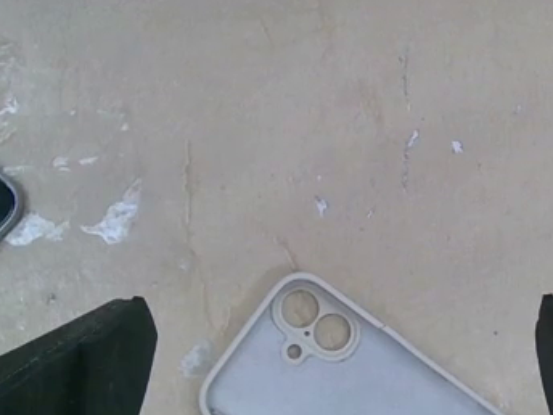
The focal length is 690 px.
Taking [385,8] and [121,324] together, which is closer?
[121,324]

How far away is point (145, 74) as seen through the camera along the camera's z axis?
1.016ft

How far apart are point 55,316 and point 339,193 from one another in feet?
0.423

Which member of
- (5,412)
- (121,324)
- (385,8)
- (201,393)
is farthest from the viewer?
(385,8)

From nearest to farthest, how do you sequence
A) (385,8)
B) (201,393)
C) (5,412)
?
(5,412) < (201,393) < (385,8)

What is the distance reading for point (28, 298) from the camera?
299 millimetres

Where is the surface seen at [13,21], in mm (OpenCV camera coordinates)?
(-108, -78, 306)

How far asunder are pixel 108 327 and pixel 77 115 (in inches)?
7.63

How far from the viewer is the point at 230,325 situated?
30.5cm

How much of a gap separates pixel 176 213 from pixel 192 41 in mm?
76

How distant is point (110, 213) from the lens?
0.304 metres

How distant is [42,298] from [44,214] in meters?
0.034

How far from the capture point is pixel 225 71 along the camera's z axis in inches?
12.30

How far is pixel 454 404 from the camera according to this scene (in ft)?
1.020

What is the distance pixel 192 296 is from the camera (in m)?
0.305

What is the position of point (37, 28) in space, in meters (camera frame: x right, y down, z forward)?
(-0.099, -0.076, 0.307)

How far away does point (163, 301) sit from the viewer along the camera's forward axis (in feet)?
0.996

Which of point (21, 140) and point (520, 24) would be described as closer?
point (21, 140)

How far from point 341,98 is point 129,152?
3.77 inches

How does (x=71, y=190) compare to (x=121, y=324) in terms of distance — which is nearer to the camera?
(x=121, y=324)

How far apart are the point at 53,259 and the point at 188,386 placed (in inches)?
3.02

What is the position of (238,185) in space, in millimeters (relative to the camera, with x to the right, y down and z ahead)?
(-15, -10, 310)

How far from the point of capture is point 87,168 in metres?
0.305
